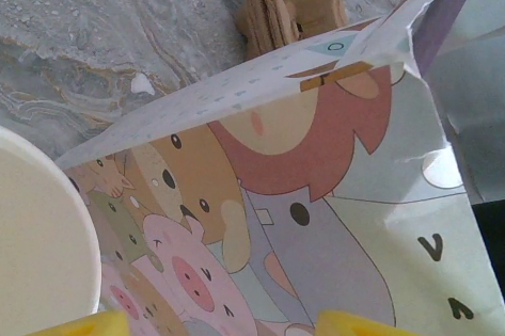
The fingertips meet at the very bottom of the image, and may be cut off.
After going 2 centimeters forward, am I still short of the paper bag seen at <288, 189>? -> Yep
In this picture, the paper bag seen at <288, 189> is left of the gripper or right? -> Right
